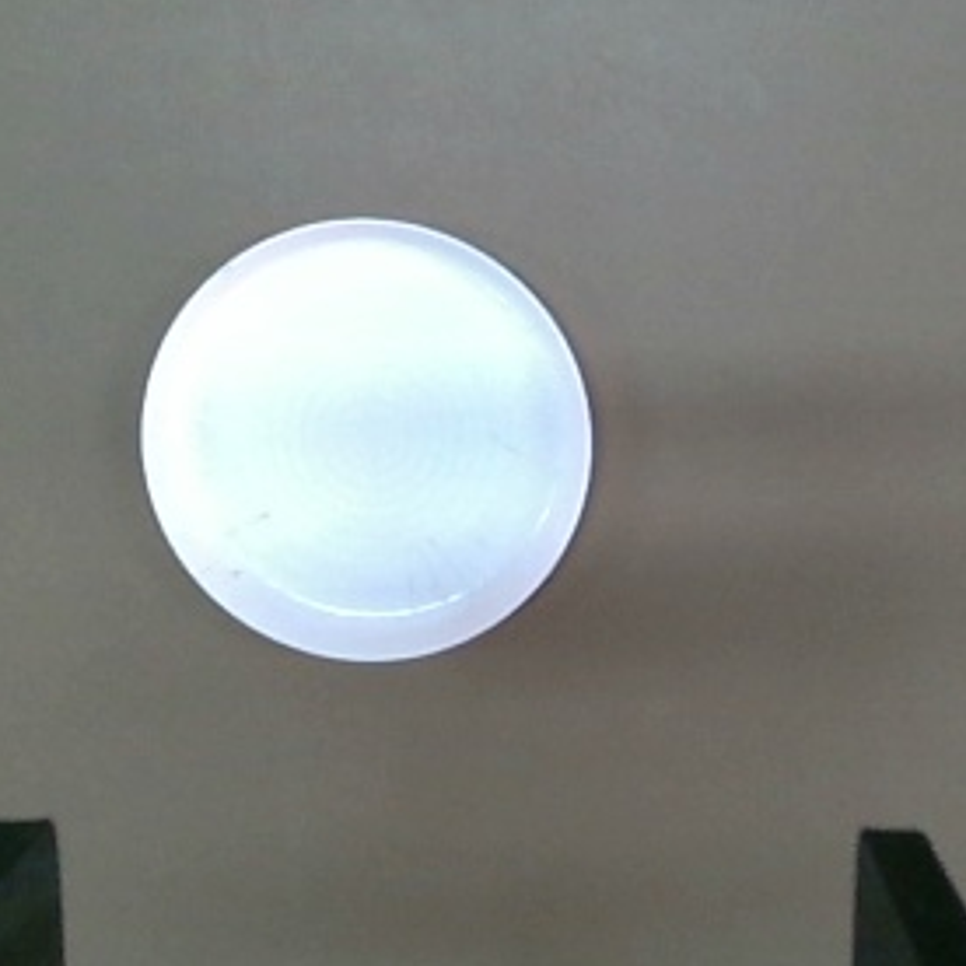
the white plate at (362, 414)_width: 18.4 cm
